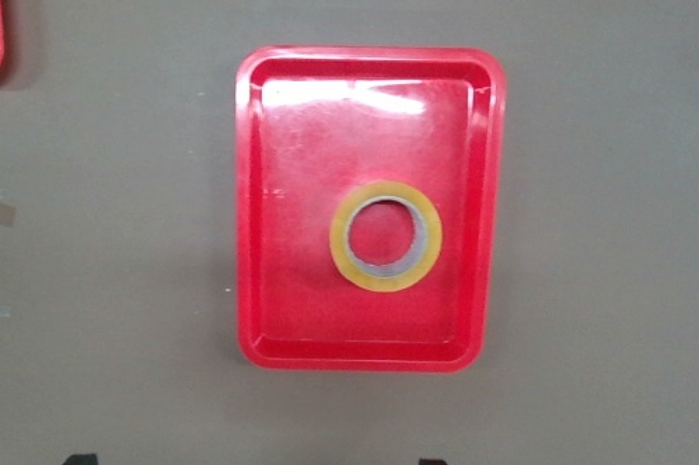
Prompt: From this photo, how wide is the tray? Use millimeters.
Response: ~263 mm

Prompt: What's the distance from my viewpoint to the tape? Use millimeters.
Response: ~588 mm

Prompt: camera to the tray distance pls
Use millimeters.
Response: ~585 mm

